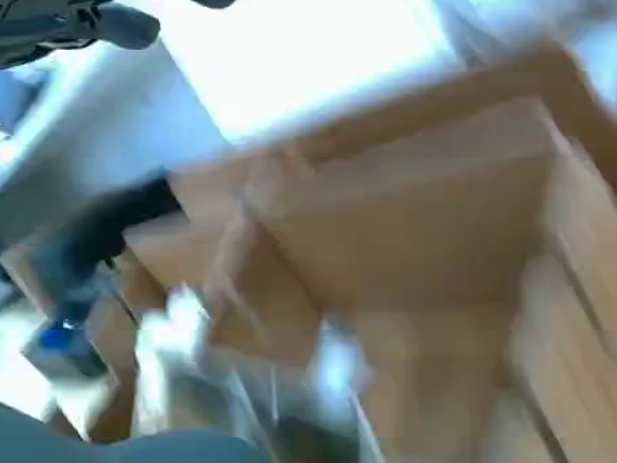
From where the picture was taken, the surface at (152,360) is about 21.0 cm away.
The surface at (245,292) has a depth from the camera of 17.2 cm.
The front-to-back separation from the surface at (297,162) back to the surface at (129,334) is 6.7 cm.
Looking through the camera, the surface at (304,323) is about 18.5 cm away.
